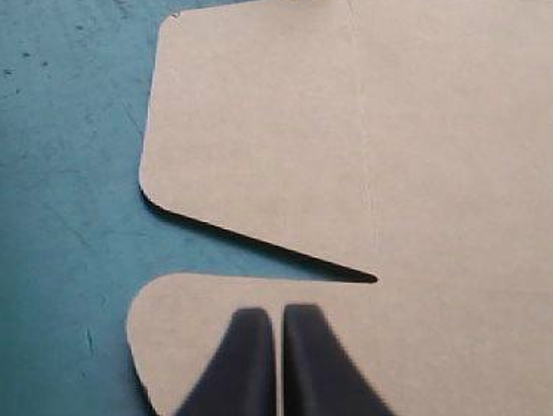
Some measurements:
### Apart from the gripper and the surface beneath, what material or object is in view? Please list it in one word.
Cardboard

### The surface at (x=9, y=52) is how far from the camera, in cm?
34.2

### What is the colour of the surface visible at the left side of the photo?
The surface at the left side is teal.

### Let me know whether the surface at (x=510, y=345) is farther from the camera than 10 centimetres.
yes

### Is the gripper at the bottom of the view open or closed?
The gripper appears to be closed or nearly closed, with only a narrow gap between its fingers.

